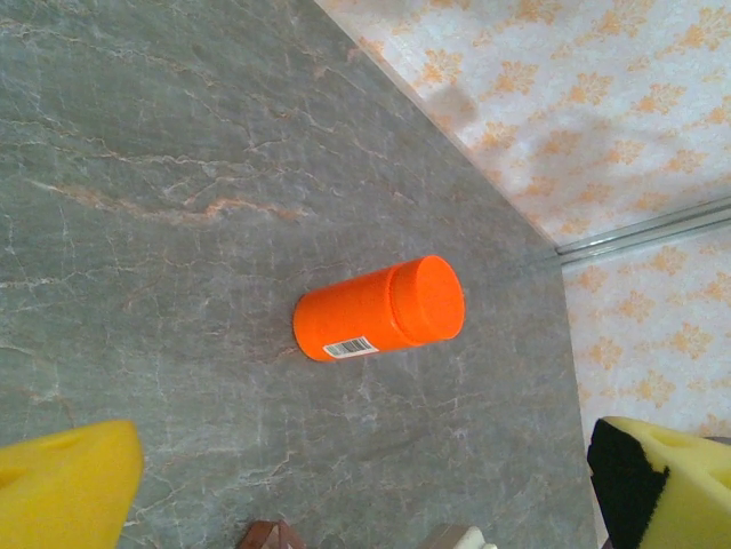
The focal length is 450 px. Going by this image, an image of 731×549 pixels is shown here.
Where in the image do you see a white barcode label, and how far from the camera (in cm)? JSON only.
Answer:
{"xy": [348, 348], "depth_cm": 29.2}

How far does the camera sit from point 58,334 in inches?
8.31

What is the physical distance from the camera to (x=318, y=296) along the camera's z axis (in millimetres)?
311

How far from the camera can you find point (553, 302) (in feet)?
2.415

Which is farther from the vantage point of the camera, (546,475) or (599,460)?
(546,475)

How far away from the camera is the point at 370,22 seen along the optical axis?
0.505m

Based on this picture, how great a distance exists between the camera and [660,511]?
0.070 m

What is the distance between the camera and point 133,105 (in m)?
0.269

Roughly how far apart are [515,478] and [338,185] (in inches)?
14.68

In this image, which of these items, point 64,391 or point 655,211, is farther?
point 655,211

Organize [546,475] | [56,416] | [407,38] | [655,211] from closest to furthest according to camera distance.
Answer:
[56,416] → [407,38] → [546,475] → [655,211]

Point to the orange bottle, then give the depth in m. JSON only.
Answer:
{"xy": [377, 311], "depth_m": 0.265}

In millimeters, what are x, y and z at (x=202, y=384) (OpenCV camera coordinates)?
(-90, 63, 258)

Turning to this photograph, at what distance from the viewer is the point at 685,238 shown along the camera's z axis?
0.751 meters

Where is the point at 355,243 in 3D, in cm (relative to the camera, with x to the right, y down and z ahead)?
(-0.4, -2.8, 39.4)

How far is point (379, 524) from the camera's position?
32.9 centimetres

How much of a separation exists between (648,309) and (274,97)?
70.6 centimetres

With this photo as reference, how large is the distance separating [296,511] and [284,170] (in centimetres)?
24.2

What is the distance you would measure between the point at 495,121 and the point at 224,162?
0.438 m
